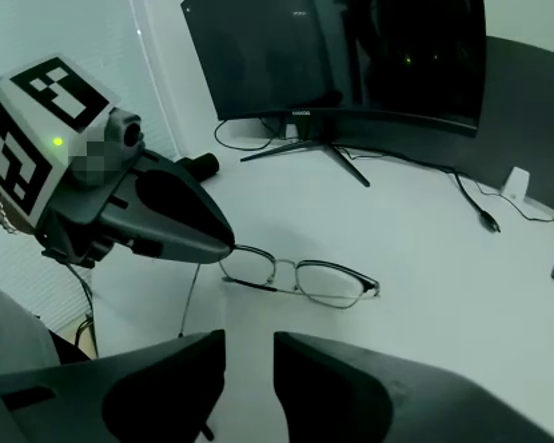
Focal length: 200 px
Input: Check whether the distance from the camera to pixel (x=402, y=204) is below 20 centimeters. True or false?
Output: False
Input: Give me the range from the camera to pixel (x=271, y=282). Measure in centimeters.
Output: About 20.7 centimeters
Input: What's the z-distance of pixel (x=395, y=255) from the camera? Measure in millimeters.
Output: About 213 millimeters
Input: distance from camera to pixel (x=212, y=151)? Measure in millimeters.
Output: About 677 millimeters
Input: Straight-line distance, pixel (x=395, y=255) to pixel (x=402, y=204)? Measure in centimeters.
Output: About 11.2 centimeters
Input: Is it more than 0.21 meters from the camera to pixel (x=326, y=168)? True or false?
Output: True
